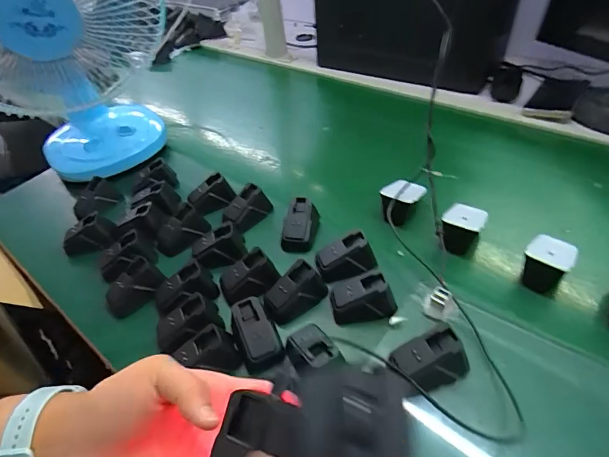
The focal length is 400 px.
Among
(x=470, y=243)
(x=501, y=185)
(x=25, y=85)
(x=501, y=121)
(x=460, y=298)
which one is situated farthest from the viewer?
(x=25, y=85)

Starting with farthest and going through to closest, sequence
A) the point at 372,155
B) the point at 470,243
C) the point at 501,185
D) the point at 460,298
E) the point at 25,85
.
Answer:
the point at 25,85 → the point at 372,155 → the point at 501,185 → the point at 470,243 → the point at 460,298

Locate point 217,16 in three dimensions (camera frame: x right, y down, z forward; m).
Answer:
(-0.262, -0.641, 1.194)

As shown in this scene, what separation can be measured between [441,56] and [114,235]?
0.498 metres

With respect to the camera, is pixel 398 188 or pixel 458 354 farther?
pixel 398 188

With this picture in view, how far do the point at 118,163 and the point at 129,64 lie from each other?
0.556m

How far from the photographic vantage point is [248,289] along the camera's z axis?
1.501ft

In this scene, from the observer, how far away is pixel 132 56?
3.442 feet

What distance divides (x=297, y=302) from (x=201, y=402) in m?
0.196

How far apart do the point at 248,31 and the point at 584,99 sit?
2.833 feet

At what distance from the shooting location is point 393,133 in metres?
0.841

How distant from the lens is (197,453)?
0.277 metres

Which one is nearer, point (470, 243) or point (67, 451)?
point (67, 451)

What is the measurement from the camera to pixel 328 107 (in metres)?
0.937

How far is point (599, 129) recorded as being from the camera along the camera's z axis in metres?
0.624

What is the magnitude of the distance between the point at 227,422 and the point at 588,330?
1.251 ft

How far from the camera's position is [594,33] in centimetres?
68.3

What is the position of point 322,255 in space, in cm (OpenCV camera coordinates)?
(2.1, 3.1, 46.7)

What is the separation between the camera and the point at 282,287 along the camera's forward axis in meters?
0.436

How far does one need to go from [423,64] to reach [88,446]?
81.1 centimetres

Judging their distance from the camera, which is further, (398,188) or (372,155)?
(372,155)

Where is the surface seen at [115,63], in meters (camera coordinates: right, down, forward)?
(-0.514, -0.449, 1.070)

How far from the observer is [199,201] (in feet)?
1.893
